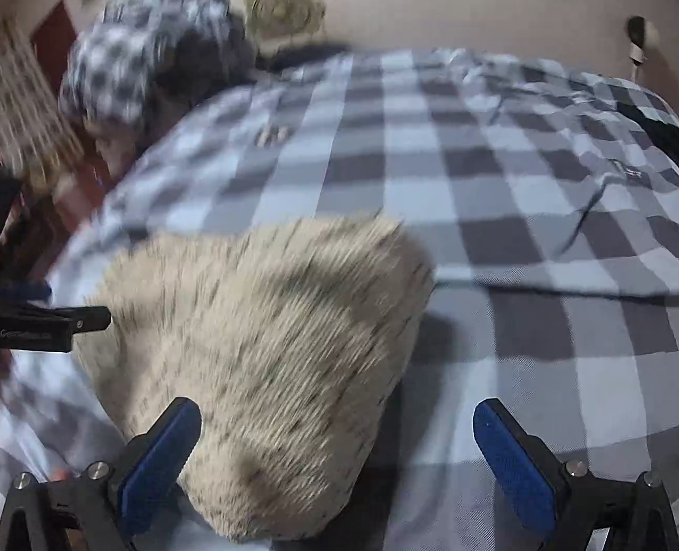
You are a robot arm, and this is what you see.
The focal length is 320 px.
[request] From point x=261, y=202, how far is point x=550, y=248 (cm)?
[reply] 23.6
[request] whats closer to the camera point x=550, y=248 or point x=331, y=34
[reply] point x=550, y=248
[request] Say the depth of point x=605, y=239. Report lengths in cm.
[reply] 18.5
[request] Depth-wise, which is further back, point x=307, y=261 or point x=261, y=202?
[reply] point x=261, y=202
[request] What depth would a depth sensor at the camera report for point x=407, y=36 (cm)?
[reply] 145.5
[request] What's the range from the camera to point x=248, y=344 (cm)?
[reply] 11.0
[request] what's the real distance point x=407, y=36 to point x=307, y=261
Report lengths in cm.
[reply] 197.6
